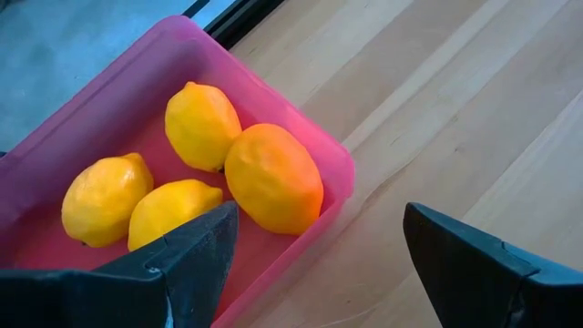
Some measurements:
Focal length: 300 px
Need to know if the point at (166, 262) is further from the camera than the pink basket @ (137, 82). No
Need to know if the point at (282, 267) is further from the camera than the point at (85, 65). No
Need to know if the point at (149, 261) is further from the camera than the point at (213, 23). No
